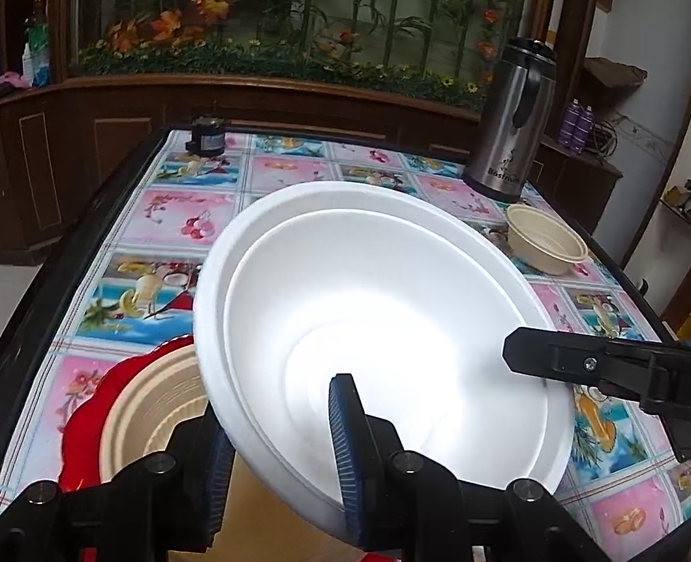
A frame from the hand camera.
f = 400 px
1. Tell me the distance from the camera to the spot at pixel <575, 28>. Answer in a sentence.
The camera is separated from the spot at pixel <575, 28> by 51.0 inches.
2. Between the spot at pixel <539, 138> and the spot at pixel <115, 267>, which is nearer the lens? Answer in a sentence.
Between the spot at pixel <539, 138> and the spot at pixel <115, 267>, the nearer to the camera turns out to be the spot at pixel <115, 267>.
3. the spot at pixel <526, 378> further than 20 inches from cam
nope
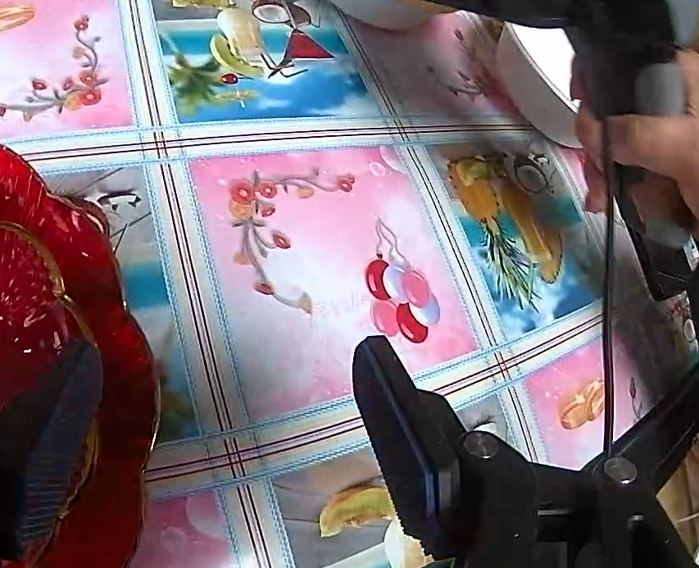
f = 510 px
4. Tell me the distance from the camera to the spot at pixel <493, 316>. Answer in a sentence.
The camera is separated from the spot at pixel <493, 316> by 10.7 inches.
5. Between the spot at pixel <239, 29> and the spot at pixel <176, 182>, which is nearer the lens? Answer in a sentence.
Between the spot at pixel <239, 29> and the spot at pixel <176, 182>, the nearer to the camera turns out to be the spot at pixel <176, 182>.
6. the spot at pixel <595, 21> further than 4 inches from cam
yep
